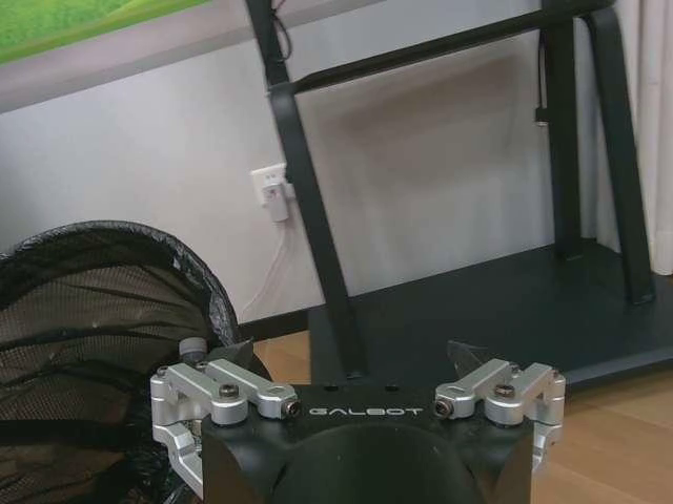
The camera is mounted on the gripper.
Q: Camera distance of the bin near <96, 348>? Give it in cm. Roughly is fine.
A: Approximately 36 centimeters
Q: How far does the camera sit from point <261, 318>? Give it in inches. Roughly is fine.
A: Approximately 42 inches
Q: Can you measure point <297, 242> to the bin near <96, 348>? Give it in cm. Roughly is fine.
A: Approximately 66 centimeters
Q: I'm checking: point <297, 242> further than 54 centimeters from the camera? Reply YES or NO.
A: YES
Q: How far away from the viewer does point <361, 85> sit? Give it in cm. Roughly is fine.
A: Approximately 86 centimeters
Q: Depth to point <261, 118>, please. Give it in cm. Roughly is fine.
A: Approximately 89 centimeters
